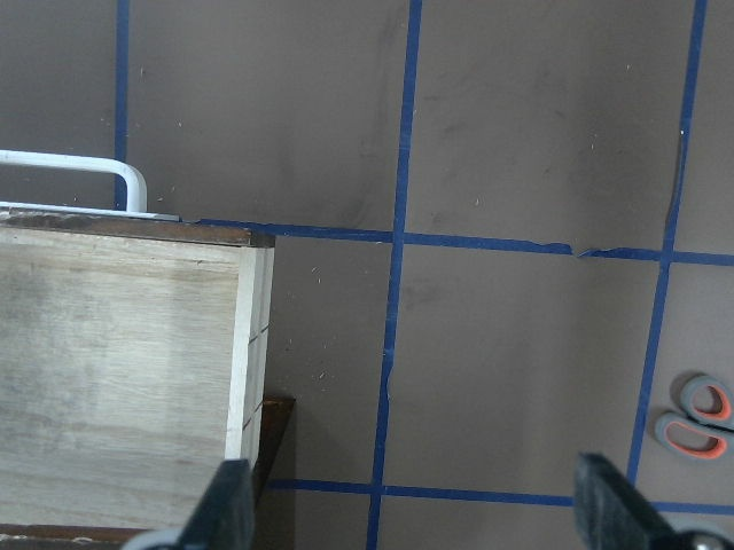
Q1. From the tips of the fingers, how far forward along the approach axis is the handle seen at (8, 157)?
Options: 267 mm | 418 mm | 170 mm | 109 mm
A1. 170 mm

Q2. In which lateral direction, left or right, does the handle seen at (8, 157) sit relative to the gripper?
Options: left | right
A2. left

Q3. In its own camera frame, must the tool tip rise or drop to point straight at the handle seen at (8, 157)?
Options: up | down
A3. up

